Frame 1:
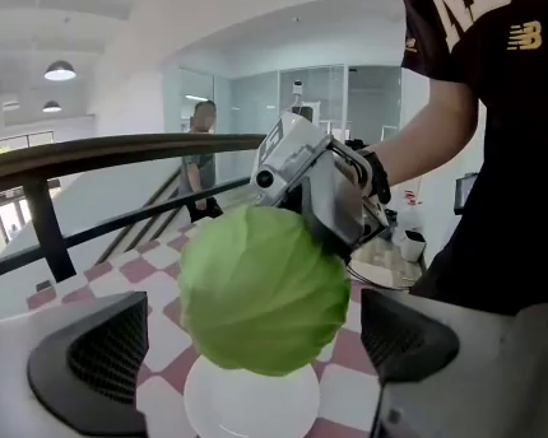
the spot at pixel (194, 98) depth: 3.294 meters
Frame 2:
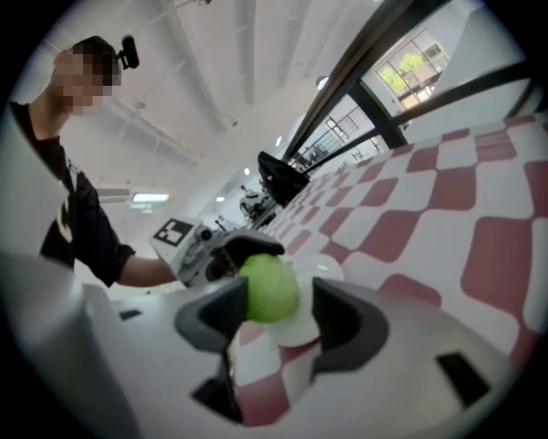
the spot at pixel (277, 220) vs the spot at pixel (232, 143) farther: the spot at pixel (232, 143)
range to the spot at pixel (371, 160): 0.332 meters
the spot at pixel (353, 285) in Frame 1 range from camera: 0.376 meters
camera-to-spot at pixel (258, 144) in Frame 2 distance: 4.332 meters
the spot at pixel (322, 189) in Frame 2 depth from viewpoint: 0.517 meters
